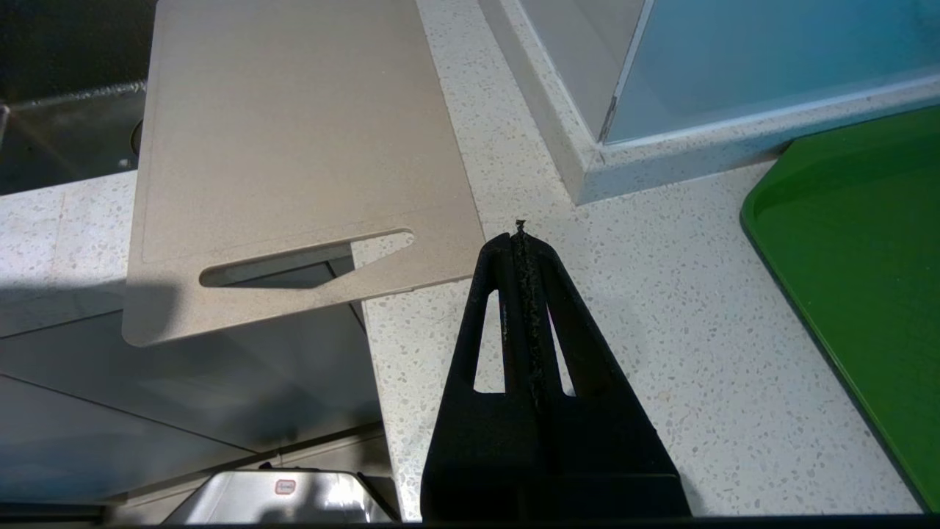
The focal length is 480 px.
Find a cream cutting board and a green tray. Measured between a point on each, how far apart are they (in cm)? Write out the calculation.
Cream cutting board: pixel (293, 147), depth ≈ 39.7 cm
Green tray: pixel (867, 258), depth ≈ 35.1 cm
Difference across the image ≈ 45.5 cm
Depth difference = 39.7 - 35.1 = 4.6 cm
Distance = √(difference across the image² + depth difference²) = √(45.5² + 4.6²) = 45.7 cm
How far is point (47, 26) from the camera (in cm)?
64.1
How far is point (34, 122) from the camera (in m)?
0.695
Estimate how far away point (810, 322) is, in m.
0.322
